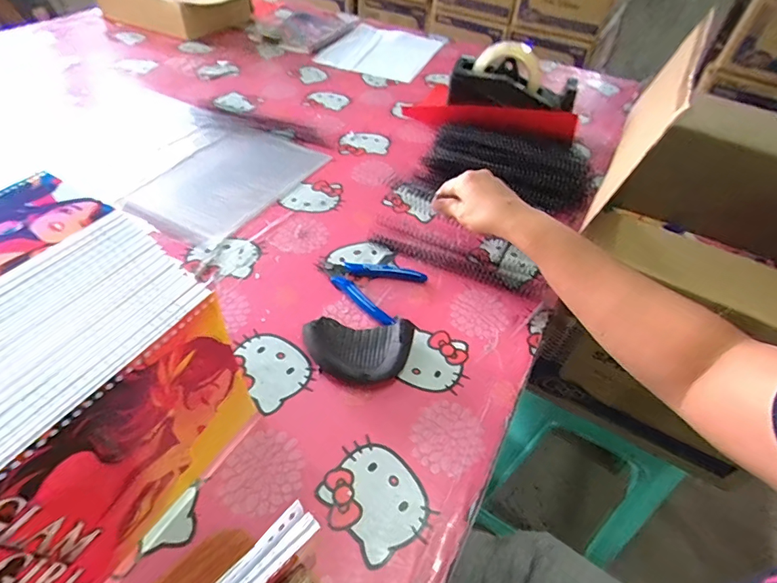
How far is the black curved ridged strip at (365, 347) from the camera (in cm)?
43.6
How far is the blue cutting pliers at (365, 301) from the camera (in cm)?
51.0
